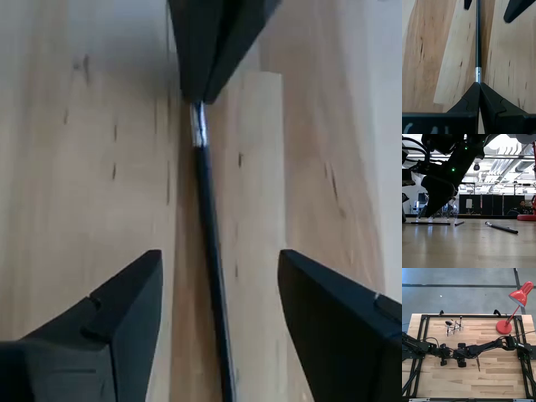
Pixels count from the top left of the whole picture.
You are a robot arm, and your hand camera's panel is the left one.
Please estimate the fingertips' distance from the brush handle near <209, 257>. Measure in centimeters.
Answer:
2.4cm
